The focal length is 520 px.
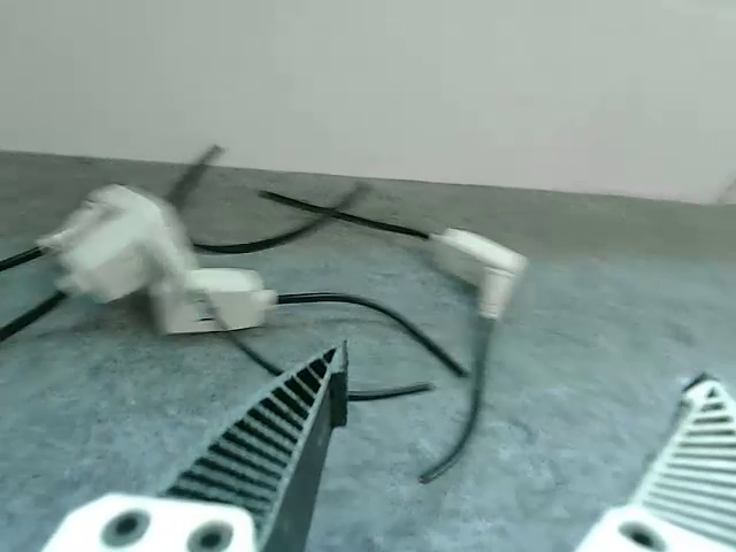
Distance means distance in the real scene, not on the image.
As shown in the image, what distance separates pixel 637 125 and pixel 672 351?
25.2 cm

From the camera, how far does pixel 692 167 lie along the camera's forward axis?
52.2 centimetres

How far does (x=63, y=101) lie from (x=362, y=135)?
0.218 m

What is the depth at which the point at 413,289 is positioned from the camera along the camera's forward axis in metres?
0.298

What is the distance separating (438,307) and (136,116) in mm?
264

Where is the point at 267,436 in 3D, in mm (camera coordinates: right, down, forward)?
(-18, 29, 94)

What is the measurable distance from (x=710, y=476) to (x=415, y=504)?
13.8 centimetres

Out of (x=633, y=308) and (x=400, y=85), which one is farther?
(x=400, y=85)

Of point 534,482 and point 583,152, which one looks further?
point 583,152

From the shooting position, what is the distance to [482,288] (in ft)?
1.027

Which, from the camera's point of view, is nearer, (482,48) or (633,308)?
(633,308)

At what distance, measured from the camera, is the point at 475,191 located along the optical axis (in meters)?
0.398

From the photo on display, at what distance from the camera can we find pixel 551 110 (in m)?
0.449

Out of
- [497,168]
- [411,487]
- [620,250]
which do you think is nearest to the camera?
[411,487]

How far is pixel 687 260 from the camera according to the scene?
396 mm

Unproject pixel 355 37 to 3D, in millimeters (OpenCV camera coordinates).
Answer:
(-9, -172, 375)

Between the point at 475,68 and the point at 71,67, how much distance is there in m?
0.291

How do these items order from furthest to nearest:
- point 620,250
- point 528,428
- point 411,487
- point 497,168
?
point 497,168, point 620,250, point 528,428, point 411,487

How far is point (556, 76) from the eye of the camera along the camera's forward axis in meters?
0.428

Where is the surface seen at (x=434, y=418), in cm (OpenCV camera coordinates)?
(3.0, 6.4, 23.4)

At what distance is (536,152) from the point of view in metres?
0.474

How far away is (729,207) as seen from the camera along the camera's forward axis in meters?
0.489

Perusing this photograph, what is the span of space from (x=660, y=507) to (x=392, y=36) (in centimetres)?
36.8
